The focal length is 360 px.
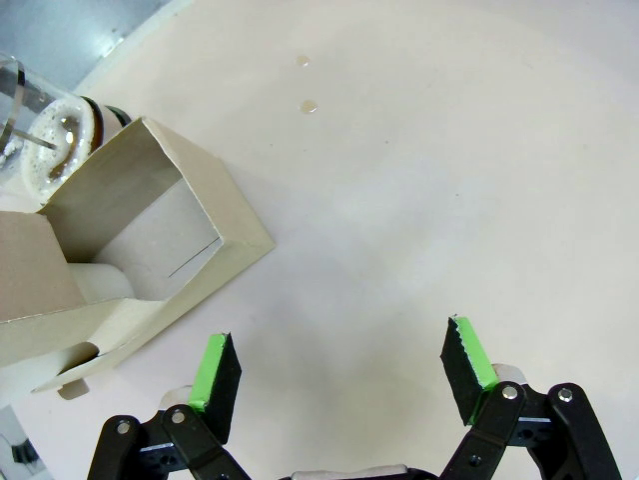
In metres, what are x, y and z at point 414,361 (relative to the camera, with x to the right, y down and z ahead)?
(0.065, 0.079, 0.232)

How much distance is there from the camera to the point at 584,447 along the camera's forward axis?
0.061m

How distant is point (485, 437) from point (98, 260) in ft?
1.001

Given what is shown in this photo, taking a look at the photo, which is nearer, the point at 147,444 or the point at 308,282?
the point at 147,444

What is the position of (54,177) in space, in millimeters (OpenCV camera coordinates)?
(-174, -45, 191)

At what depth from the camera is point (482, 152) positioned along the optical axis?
0.760ft

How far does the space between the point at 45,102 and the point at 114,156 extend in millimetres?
69

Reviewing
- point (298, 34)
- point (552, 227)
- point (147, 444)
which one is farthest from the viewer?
point (298, 34)

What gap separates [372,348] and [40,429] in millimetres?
376

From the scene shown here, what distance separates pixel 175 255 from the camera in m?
0.261

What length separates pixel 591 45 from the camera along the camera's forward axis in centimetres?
21.9

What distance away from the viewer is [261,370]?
24.7 centimetres

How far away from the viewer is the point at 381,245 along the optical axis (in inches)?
9.42

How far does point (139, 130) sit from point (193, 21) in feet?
0.565

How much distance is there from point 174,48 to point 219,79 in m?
0.065

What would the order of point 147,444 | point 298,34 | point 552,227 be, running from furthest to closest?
point 298,34
point 552,227
point 147,444

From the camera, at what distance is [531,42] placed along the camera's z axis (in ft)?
0.748

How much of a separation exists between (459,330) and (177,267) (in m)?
0.211

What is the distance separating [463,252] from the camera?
0.757 ft

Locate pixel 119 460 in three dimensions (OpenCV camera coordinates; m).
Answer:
(-0.051, 0.055, 0.071)

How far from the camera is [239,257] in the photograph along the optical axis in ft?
0.687
